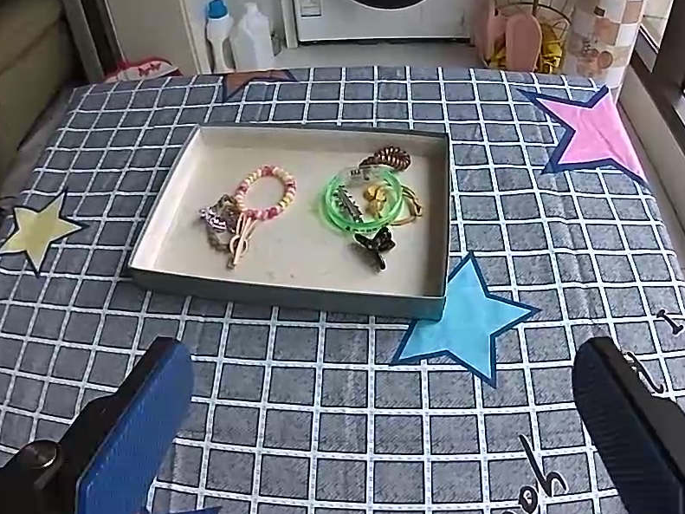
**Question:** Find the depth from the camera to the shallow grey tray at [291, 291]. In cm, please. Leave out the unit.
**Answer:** 44.0

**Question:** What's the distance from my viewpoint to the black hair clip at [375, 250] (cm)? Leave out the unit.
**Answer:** 48.5

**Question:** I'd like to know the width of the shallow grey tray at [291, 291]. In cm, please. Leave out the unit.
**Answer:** 30.1

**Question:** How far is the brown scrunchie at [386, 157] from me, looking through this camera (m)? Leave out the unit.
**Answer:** 0.552

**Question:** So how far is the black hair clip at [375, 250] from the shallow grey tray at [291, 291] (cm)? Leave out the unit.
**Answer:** 8.9

